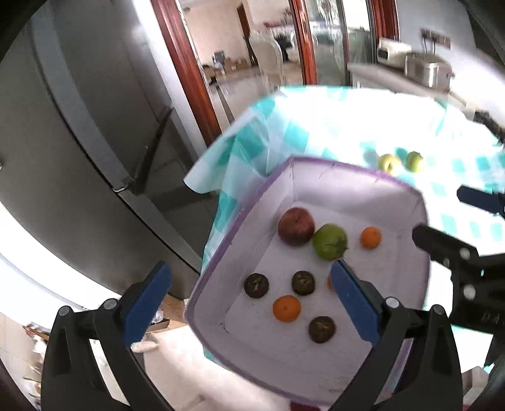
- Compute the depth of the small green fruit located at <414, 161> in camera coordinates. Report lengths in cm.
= 35.9
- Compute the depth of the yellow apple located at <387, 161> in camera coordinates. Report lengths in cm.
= 36.3
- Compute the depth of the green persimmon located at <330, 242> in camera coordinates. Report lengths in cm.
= 27.2
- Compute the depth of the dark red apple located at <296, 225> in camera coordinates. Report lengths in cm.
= 30.1
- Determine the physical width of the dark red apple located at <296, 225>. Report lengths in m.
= 0.060
